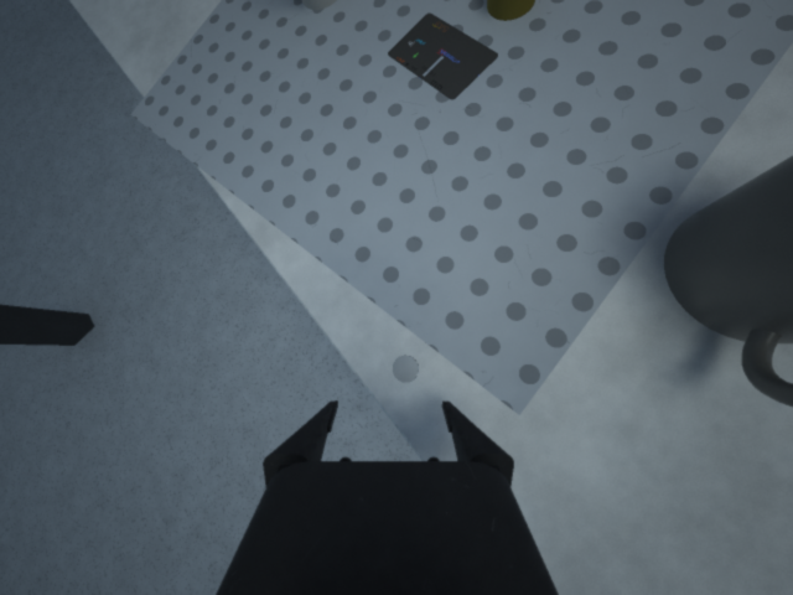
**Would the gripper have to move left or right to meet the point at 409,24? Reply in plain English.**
With respect to the fingers, the point at 409,24 is located on the right.

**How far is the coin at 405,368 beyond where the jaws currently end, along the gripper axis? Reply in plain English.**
The approach-axis offset between the TCP and the coin at 405,368 is 36mm.

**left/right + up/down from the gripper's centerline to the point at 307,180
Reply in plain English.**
Relative to where the gripper currently aims, the point at 307,180 lies 74mm to the left and 141mm up.

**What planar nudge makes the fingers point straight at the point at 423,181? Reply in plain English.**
Before approaching the point at 423,181, the arm must first move 27mm to the right and 137mm up.

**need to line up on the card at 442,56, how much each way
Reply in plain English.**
Pointing the fingers straight at the card at 442,56 calls for a shift of 47mm to the right and 245mm up.

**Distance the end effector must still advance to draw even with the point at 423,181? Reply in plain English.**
Moving straight along its axis, the tool tip reaches the level of the point at 423,181 after 99mm.

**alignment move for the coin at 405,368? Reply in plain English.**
Relative to where the gripper currently aims, the coin at 405,368 lies 11mm to the right and 3mm up.

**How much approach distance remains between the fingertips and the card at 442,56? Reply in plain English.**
The forward offset of the card at 442,56 from the gripper's fingertips along the approach axis is 146mm.

